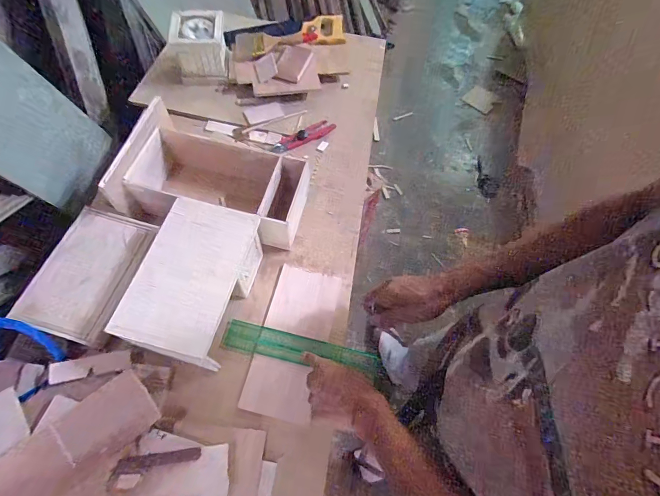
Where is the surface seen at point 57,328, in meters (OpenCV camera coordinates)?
(-0.414, 0.122, 0.528)

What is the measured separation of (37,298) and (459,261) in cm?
149.2

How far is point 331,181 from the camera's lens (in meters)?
0.763

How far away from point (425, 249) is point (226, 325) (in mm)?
1208

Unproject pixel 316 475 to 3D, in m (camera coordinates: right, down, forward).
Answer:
(-0.019, 0.336, 0.513)

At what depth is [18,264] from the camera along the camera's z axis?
2.533 ft

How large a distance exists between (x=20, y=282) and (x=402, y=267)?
1.280 m

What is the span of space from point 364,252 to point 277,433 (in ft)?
3.442

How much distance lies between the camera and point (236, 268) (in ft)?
1.765

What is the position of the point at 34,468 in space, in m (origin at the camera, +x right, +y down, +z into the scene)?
(-0.386, 0.288, 0.453)

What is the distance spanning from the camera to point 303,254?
0.666 meters

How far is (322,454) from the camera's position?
0.522m

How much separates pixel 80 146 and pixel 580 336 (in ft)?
3.236

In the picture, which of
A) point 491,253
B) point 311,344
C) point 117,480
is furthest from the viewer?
point 491,253

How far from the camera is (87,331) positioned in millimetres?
529

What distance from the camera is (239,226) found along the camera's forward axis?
1.817 ft

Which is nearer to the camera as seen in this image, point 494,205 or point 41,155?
point 41,155

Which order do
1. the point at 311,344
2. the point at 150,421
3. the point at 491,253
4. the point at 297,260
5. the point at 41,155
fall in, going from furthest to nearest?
the point at 491,253 > the point at 41,155 > the point at 297,260 > the point at 311,344 > the point at 150,421

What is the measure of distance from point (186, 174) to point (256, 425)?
49.4cm

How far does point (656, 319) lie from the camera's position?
7.53 inches

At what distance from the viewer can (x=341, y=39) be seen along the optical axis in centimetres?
94.0

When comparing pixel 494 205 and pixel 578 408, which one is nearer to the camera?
pixel 578 408
